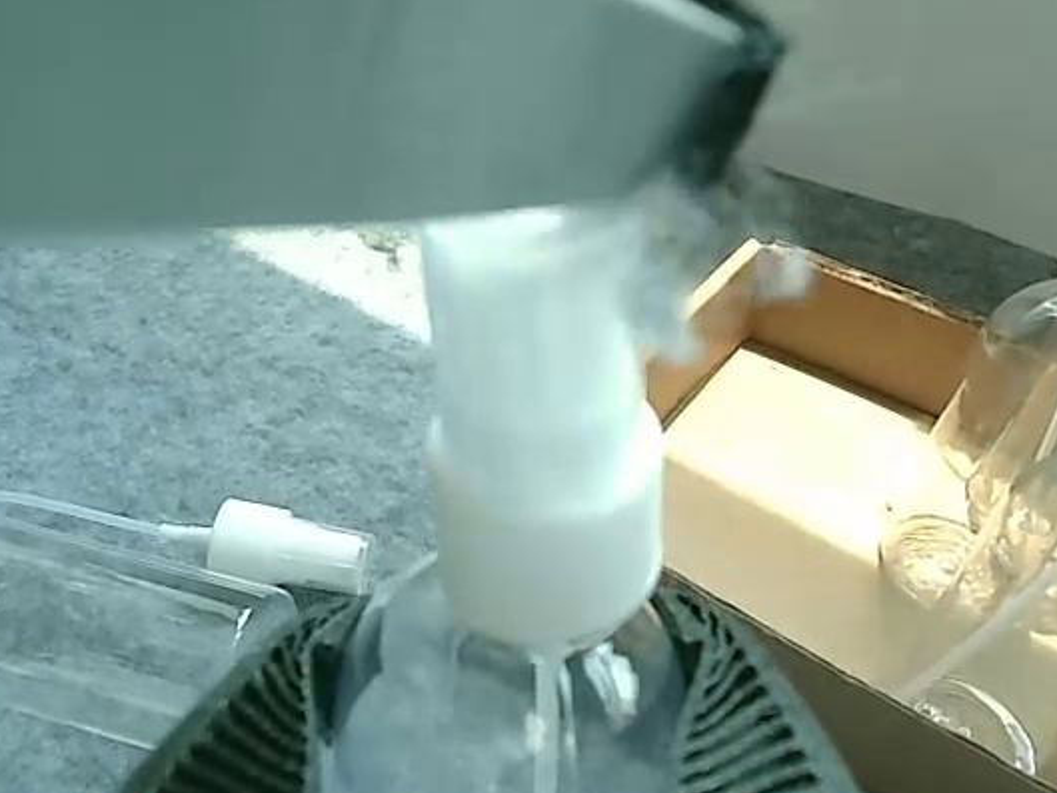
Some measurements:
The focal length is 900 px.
Q1. Is the white cap near [258, 544] narrow enough to fit between gripper fingers opened all the way to 32 mm?
A) Yes B) No
A1. A)

Q2. To head to the white cap near [258, 544], should the box near [804, 404] move down or up in the image?
A) down B) up
A2. A)

Q3. Which side of the box near [804, 404] is the white cap near [258, 544] on in the image, left or right?
A) left B) right
A3. A)

